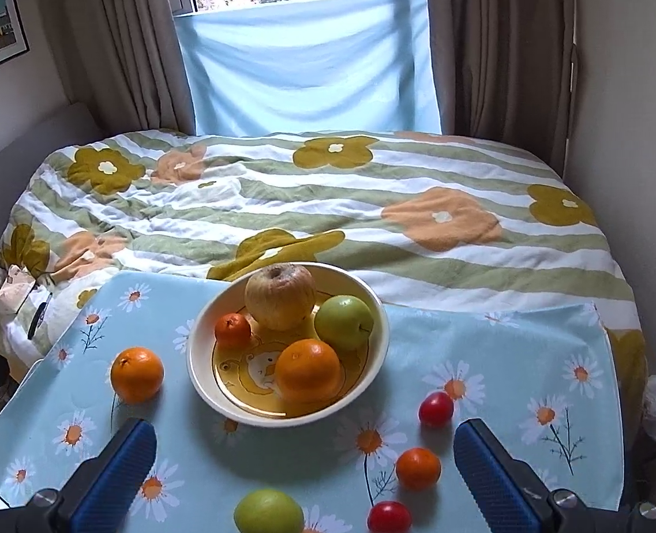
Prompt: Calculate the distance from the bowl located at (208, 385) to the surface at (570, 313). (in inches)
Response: 16.6

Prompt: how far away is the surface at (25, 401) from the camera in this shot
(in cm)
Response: 29.5

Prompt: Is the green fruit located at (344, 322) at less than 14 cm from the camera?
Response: no

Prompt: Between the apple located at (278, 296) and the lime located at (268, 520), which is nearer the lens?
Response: lime

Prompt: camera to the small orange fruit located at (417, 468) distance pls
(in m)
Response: 0.229

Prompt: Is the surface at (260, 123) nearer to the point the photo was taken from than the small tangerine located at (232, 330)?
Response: no

